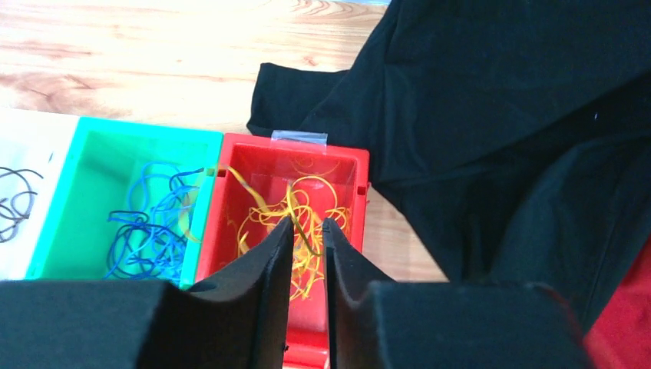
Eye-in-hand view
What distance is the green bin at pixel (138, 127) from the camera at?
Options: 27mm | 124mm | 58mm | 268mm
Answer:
268mm
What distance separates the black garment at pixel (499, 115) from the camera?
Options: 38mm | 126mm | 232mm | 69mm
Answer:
232mm
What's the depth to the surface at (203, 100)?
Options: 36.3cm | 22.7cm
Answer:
36.3cm
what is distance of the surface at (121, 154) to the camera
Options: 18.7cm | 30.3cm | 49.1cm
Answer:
30.3cm
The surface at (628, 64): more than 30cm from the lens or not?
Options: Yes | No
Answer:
No
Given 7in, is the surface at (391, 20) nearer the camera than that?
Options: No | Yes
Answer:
No
